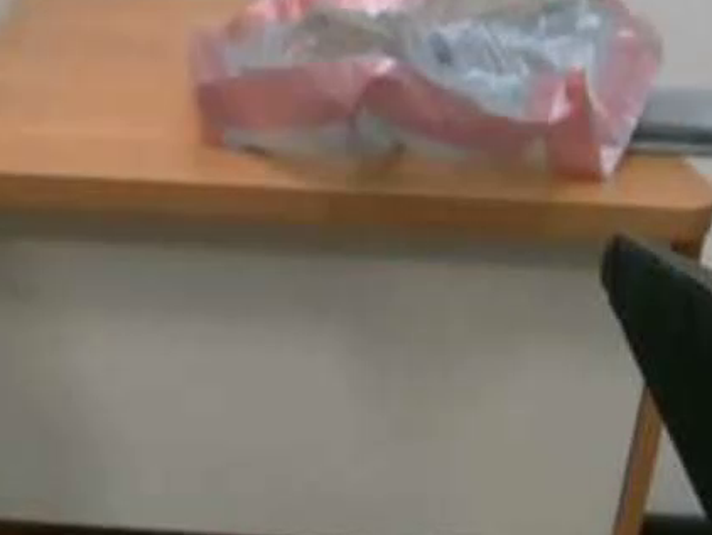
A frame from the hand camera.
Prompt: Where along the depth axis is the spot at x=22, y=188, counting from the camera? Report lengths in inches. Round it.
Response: Approx. 14 inches.

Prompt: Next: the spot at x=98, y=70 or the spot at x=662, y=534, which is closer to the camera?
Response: The spot at x=98, y=70.

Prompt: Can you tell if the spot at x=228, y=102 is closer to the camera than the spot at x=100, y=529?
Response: Yes.

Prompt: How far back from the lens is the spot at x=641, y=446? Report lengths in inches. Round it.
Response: Approx. 18 inches.

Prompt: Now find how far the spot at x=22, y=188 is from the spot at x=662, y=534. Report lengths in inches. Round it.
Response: Approx. 30 inches.

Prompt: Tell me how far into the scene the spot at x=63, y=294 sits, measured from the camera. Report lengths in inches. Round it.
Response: Approx. 15 inches.

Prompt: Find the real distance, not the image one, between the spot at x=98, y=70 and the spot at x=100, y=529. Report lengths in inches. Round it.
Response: Approx. 8 inches.

